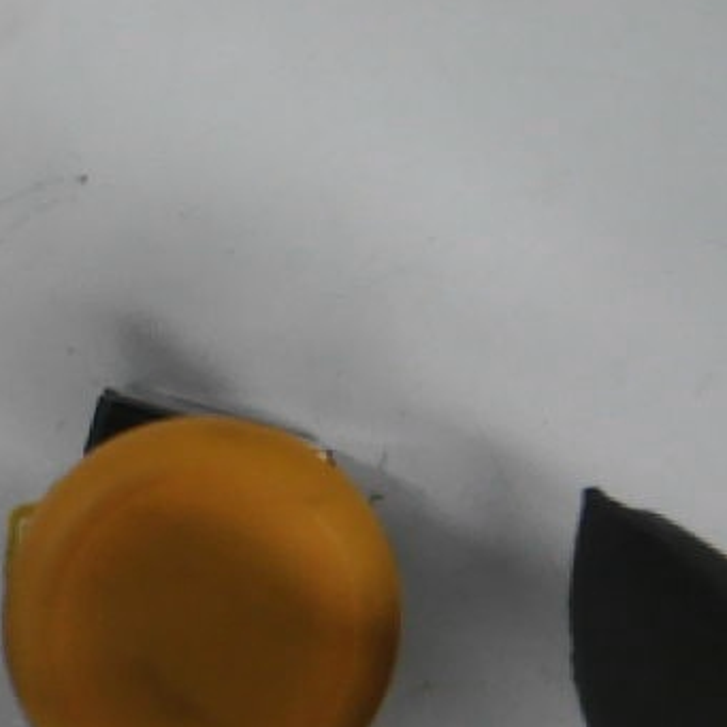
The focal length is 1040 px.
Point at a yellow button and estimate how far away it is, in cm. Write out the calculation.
Location: (201, 583)
Endpoints: (5, 618), (397, 618)
Span in the image = 397 - 5 = 392 px
True span ≈ 3.8 cm
Distance from the camera = focal length * true span / span in the image = 1040 * 3.8 / 392 = 10.1 cm
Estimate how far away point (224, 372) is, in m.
0.17
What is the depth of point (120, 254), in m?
0.17
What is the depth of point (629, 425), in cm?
17.9
